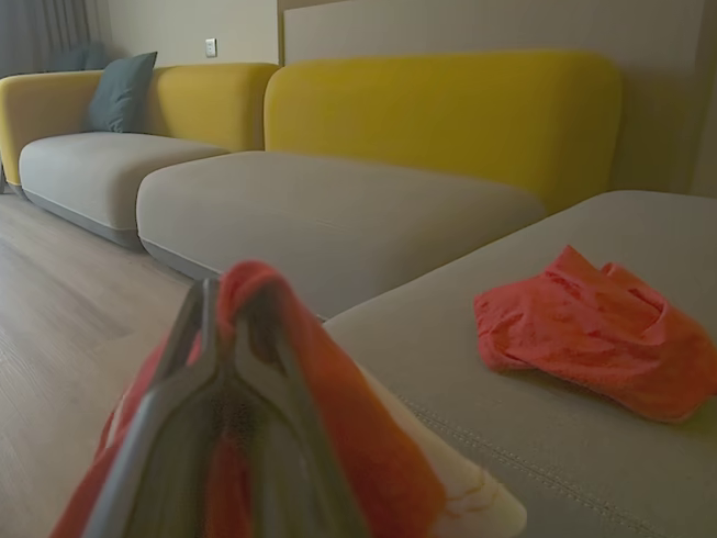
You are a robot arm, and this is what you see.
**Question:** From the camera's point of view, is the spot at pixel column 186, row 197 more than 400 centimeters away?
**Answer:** nope

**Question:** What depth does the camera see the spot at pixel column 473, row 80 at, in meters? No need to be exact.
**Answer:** 1.50

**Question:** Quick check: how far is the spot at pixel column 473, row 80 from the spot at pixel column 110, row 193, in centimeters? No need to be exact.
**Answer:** 125

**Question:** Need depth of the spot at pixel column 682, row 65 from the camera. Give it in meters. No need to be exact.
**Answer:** 1.46

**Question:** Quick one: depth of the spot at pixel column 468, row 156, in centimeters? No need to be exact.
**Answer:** 153

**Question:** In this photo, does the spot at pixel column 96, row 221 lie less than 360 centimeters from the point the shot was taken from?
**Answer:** yep

